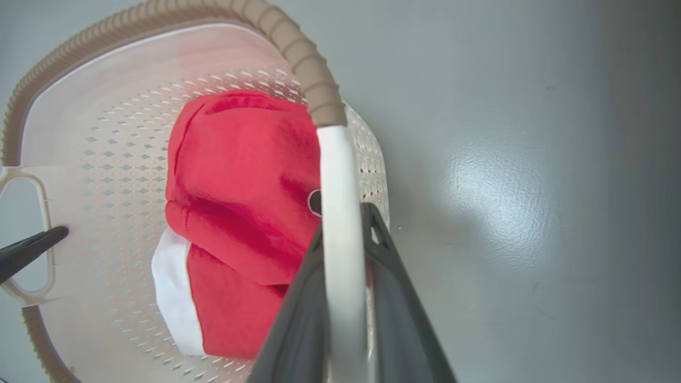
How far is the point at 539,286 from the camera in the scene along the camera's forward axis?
0.668 ft

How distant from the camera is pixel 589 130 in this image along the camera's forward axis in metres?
0.18

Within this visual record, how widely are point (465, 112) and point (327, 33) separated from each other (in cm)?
15.5

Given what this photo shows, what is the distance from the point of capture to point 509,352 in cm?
21.4

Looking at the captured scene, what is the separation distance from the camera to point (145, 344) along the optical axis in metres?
0.20

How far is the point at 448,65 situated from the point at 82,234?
34.4 cm

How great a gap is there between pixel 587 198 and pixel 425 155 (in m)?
0.12

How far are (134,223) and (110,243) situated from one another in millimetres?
26

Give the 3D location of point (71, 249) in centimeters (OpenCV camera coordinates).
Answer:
(-22.4, 4.8, 20.7)

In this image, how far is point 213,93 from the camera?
17.6 centimetres

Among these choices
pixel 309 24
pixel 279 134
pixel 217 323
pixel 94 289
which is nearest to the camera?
pixel 279 134

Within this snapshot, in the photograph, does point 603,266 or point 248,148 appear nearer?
point 248,148

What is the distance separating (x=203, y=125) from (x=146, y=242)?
15.0cm

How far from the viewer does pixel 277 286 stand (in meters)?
0.16

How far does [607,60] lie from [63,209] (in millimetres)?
434

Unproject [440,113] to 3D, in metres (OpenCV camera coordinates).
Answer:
(0.087, -0.068, 0.225)

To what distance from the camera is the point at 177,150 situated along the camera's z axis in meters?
0.17

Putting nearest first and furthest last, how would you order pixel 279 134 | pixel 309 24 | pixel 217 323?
pixel 279 134
pixel 217 323
pixel 309 24

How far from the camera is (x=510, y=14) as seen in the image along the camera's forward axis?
0.20m

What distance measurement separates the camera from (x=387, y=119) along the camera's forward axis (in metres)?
0.24

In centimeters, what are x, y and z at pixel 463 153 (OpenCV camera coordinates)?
(10.5, -3.2, 22.0)

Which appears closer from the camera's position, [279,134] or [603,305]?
[279,134]

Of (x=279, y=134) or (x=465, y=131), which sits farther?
(x=465, y=131)
